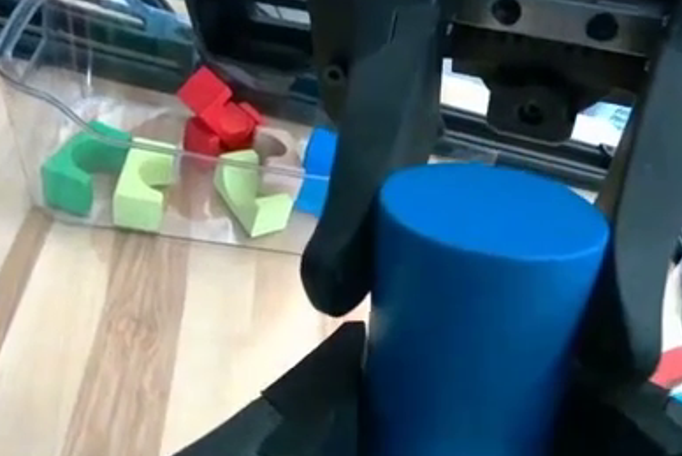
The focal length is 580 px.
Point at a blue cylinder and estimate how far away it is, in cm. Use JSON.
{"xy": [493, 238], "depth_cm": 7.0}
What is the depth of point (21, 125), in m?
0.326
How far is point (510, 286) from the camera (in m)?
0.068
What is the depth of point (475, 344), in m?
0.072
